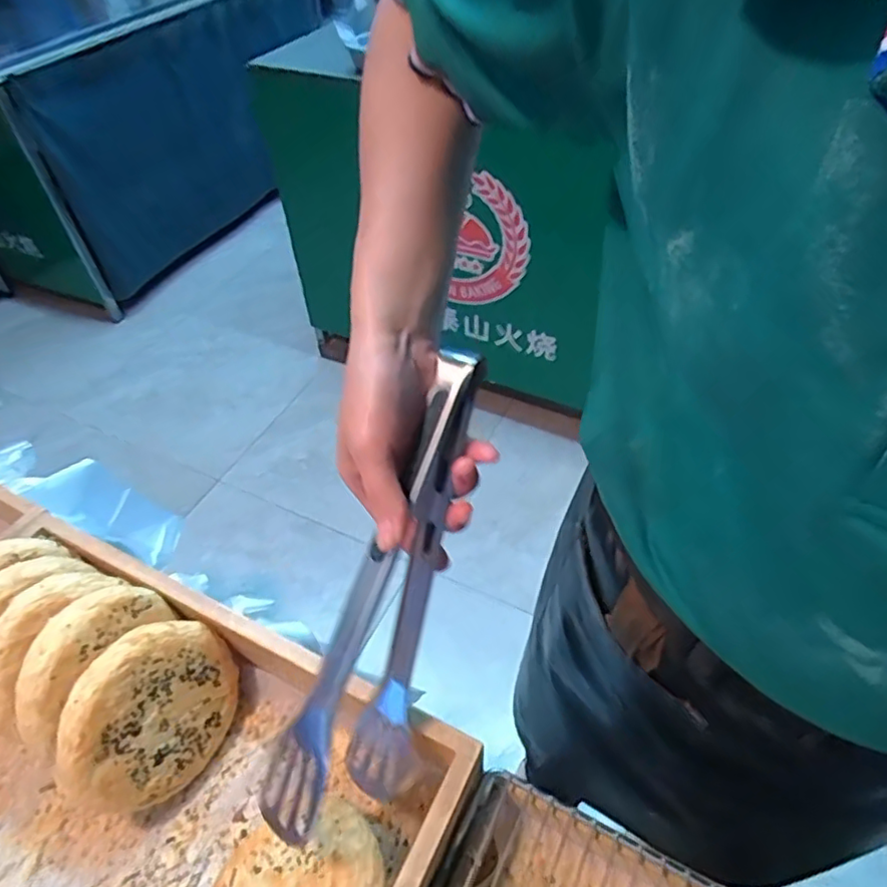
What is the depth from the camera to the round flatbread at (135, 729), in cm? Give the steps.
Edge pixels: (143, 625), (143, 811)
Real size across the view ≈ 12.6 cm
Size in the image = 811 - 625 = 186 px
Focal length ≈ 620 px
Depth = focal length * real size / size in the image = 620 * 12.6 / 186 = 42.0 cm
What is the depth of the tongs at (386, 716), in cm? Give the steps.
Edge pixels: (483, 358), (280, 838)
Real size across the view ≈ 30.8 cm
Size in the image = sqrt((483 - 280)^2 + (838 - 358)^2) = 521 px
Depth = focal length * real size / size in the image = 620 * 30.8 / 521 = 36.7 cm
